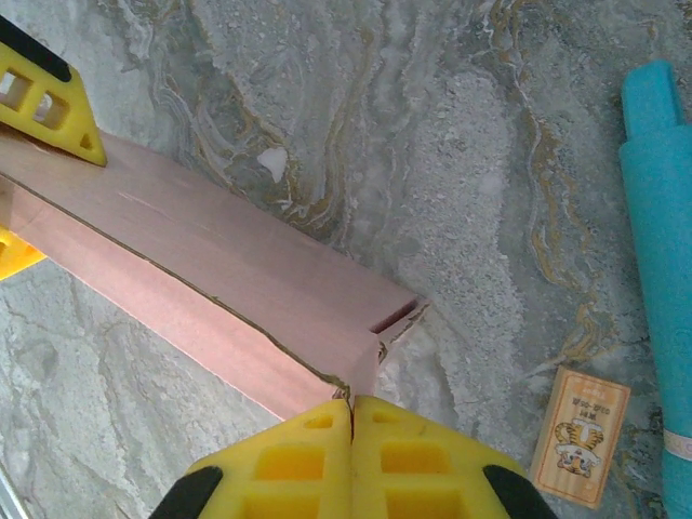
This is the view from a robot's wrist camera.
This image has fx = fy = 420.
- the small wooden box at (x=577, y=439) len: 0.06 metres
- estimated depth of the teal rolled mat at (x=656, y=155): 0.18 metres
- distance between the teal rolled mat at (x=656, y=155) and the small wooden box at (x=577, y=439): 0.13 metres
